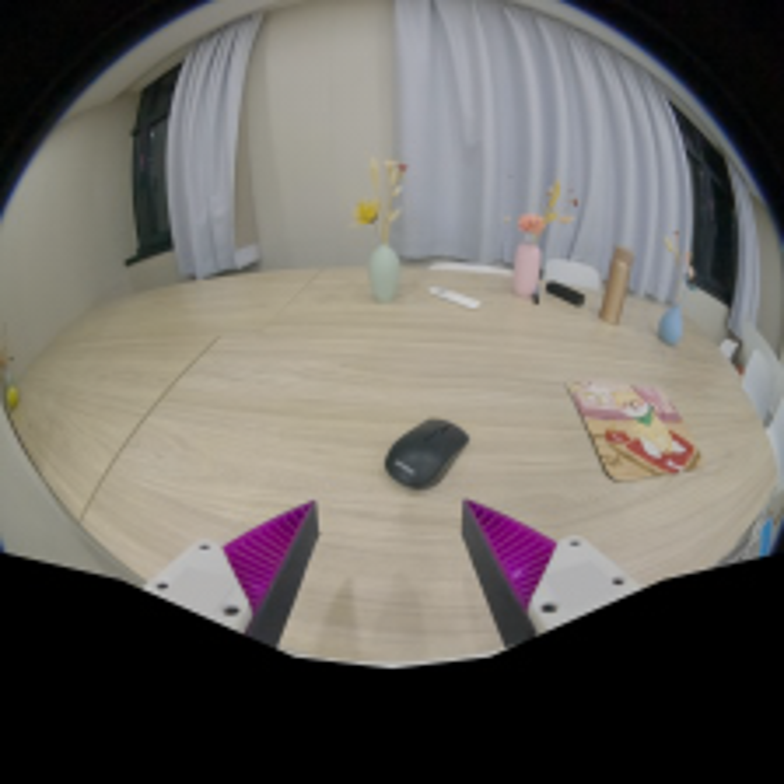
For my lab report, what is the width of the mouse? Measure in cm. 5.2 cm
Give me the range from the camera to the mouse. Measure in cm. 30.9 cm
